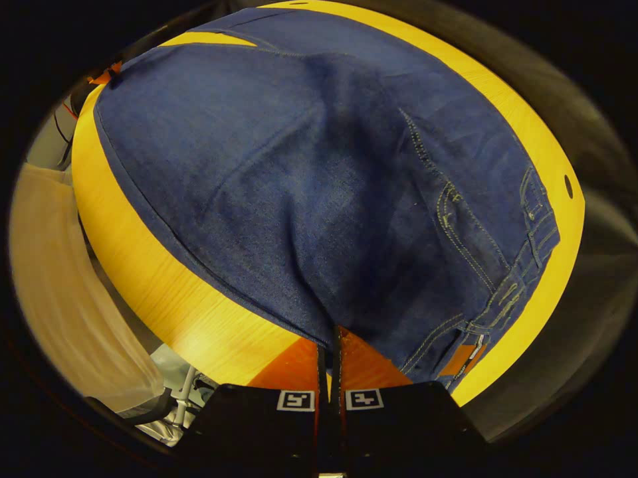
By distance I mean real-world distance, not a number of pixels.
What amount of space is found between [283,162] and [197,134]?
2.90 inches

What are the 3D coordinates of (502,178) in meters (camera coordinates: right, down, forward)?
(0.173, -0.068, 0.139)

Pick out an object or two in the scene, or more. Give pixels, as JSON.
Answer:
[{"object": "waistband", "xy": [520, 266]}]

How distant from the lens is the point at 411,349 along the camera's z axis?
0.135 meters

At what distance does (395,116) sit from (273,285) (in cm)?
16.6

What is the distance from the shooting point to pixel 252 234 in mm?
125

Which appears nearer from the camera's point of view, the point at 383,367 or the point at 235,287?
the point at 383,367

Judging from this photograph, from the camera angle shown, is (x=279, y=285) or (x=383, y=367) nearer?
(x=383, y=367)

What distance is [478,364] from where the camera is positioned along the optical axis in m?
0.152

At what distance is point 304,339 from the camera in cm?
12.4

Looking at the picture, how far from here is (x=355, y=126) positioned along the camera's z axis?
131 mm

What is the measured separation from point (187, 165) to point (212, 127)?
3.6cm

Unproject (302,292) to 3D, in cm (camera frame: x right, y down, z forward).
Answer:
(-1.1, 3.7, 12.7)

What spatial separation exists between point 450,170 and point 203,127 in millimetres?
192

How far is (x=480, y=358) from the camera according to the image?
145mm

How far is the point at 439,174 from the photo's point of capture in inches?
5.38

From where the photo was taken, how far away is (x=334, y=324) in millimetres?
129
